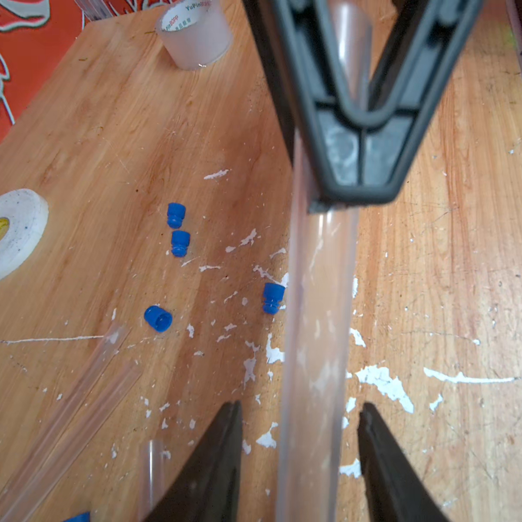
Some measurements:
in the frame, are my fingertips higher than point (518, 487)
Yes.
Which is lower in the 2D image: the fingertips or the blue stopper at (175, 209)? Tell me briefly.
In the 2D image, the fingertips appear lower than the blue stopper at (175, 209).
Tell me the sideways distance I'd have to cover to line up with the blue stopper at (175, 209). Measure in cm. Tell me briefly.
12.4 centimetres left.
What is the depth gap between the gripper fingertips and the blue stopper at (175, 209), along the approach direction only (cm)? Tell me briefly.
Approximately 21.4 centimetres.
